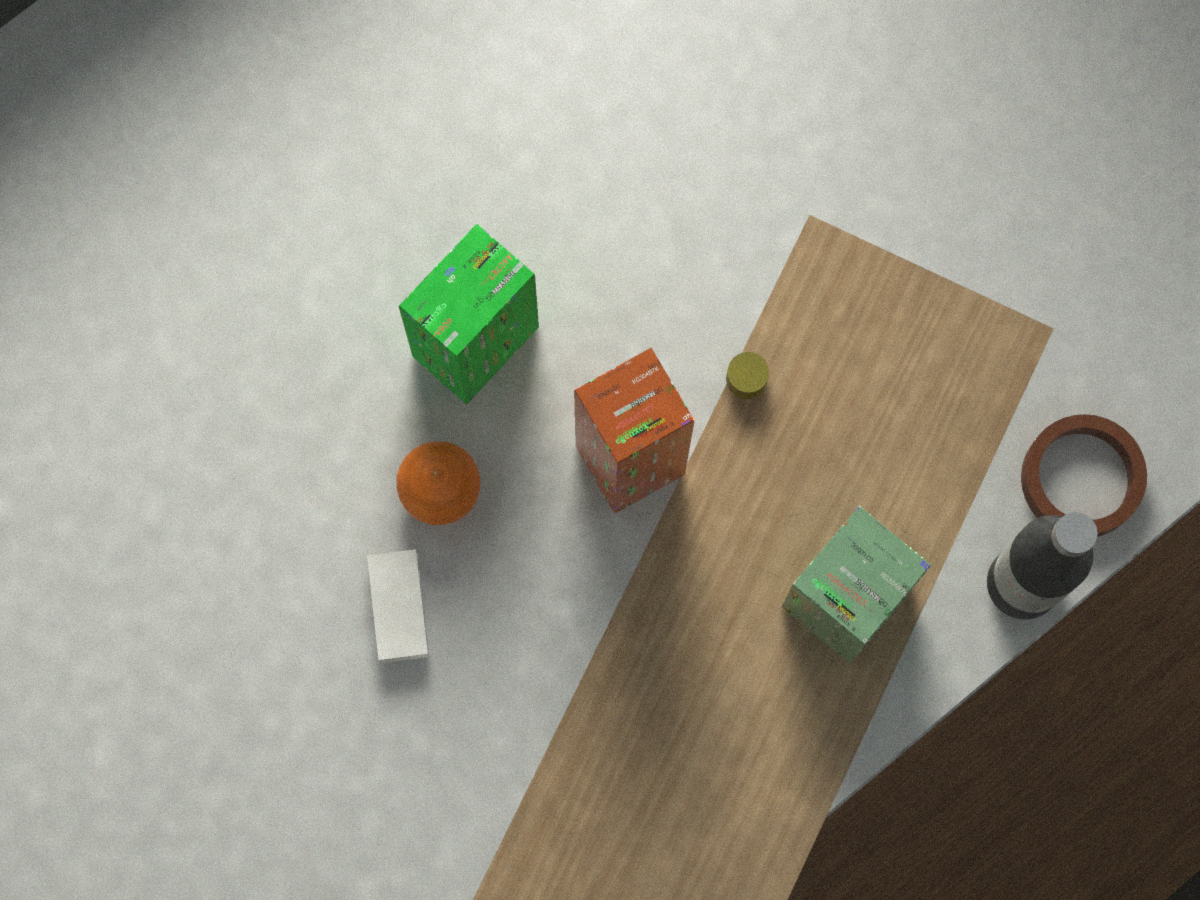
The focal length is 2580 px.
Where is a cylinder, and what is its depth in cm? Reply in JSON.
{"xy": [747, 375], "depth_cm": 209.1}
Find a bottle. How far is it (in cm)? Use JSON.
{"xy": [1042, 565], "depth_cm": 191.5}
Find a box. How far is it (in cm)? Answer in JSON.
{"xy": [471, 313], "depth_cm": 196.0}
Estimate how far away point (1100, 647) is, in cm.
300.5
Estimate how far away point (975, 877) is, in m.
2.949
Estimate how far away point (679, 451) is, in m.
1.986
